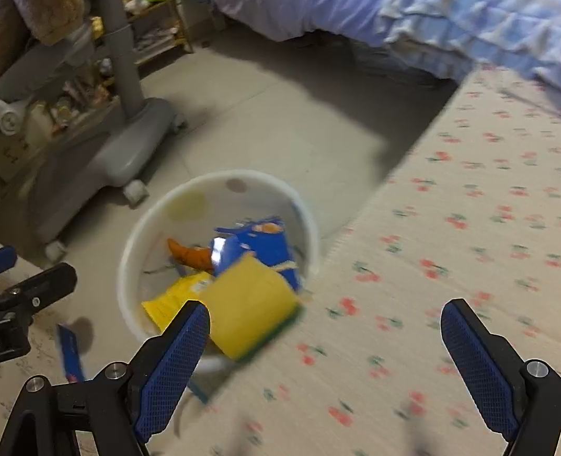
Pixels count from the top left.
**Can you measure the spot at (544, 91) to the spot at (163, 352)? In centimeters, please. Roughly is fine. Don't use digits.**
forty-two centimetres

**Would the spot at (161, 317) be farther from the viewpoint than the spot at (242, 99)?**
no

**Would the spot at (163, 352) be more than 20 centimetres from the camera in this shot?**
no

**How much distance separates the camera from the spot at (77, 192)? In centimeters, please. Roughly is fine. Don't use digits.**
seventy-eight centimetres

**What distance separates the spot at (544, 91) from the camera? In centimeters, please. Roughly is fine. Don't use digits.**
twenty-five centimetres

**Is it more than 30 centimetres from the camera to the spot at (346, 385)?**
no

